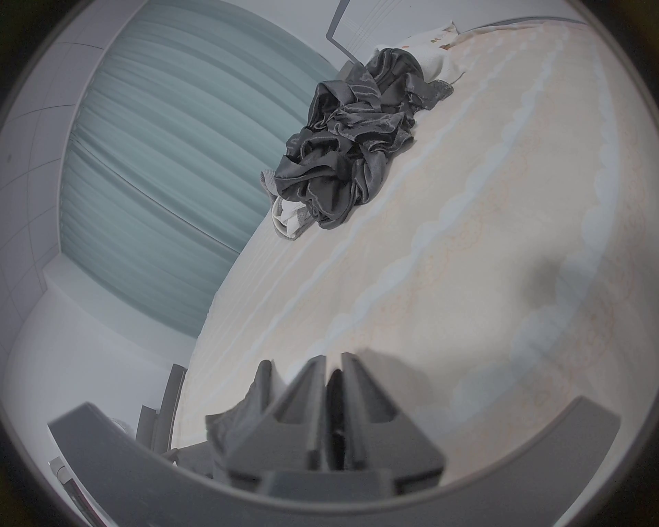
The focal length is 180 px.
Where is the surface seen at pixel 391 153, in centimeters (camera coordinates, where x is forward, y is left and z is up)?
(18.0, -7.2, 12.8)

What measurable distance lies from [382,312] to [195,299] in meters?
2.229

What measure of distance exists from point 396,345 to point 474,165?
0.134 m

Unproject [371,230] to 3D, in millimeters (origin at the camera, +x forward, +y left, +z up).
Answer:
(154, -38, 30)

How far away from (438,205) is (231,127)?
1558mm

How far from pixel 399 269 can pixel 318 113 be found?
0.920 feet

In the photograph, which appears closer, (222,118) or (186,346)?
(222,118)

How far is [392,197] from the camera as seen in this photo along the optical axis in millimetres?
153

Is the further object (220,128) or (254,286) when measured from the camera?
(220,128)

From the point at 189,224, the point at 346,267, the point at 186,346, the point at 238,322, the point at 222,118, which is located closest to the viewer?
the point at 346,267

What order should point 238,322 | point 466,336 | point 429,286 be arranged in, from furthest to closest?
point 238,322 → point 429,286 → point 466,336

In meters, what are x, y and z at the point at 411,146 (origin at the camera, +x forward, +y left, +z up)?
(0.171, -0.095, 0.135)

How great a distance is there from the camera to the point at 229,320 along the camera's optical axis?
0.406 meters

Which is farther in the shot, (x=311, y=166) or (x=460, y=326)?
(x=311, y=166)

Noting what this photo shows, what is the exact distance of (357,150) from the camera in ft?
0.621

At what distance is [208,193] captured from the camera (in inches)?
47.98

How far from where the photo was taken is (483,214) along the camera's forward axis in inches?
3.11

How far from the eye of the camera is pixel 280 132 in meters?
1.125

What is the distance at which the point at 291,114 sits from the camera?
1073 millimetres

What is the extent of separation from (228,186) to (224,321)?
1.209 m

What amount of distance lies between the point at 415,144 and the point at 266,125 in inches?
54.92

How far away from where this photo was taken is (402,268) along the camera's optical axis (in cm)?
10.9

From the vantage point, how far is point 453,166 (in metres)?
0.110
